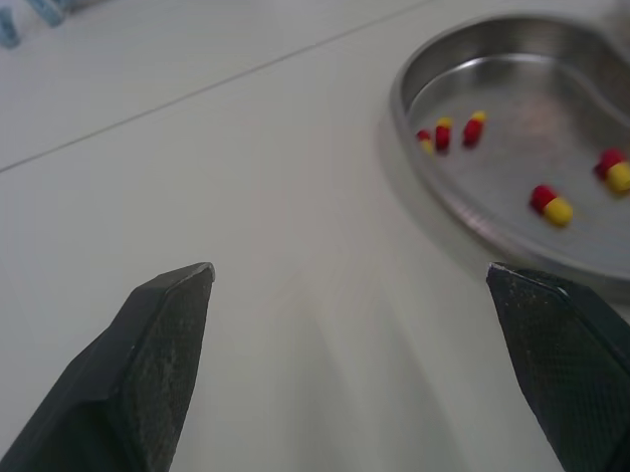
does the surface at (579, 60) sit further than 10 cm away from the lens
(yes/no)
Answer: Yes
If I drew a straight line from the surface at (417, 283) to the surface at (476, 144), how long would it be? Reply in plain English.
Answer: Taking depth into account, the surface at (417, 283) and the surface at (476, 144) are 8.8 cm apart.
The surface at (404, 439) and the surface at (534, 87): which one is nearer to the camera? Reply in plain English.
Answer: Out of the surface at (404, 439) and the surface at (534, 87), closest to the camera is the surface at (404, 439).
Tell me which of the surface at (476, 144) and the surface at (417, 283) sits nearer to the lens. Reply in plain English.
Answer: Out of the surface at (476, 144) and the surface at (417, 283), closest to the camera is the surface at (417, 283).
